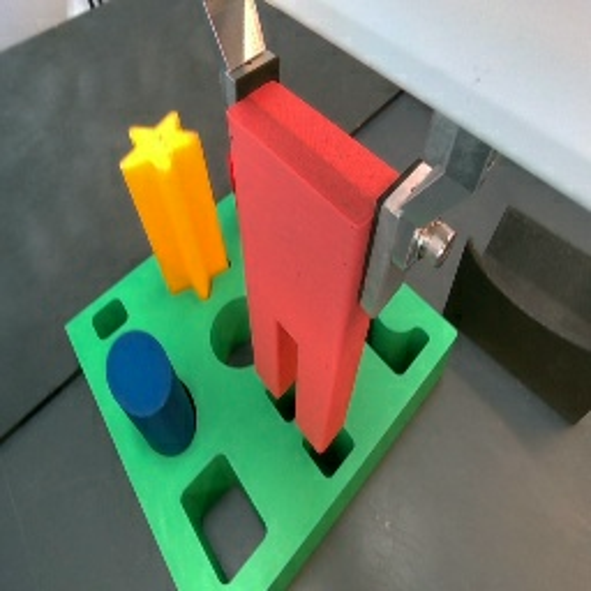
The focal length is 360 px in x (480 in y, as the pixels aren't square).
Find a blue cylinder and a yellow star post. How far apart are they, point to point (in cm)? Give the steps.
Blue cylinder: at (141, 379), depth ≈ 21.8 cm
Yellow star post: at (167, 176), depth ≈ 23.3 cm
Offset in the image plane ≈ 9.7 cm
Depth offset = 23.3 − 21.8 = 1.5 cm
Straight-line distance = √(offset in the image plane² + depth offset²) = √(9.7² + 1.5²) = 9.8 cm
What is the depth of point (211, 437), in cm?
25.1
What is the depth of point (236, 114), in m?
0.13
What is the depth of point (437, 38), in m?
0.06
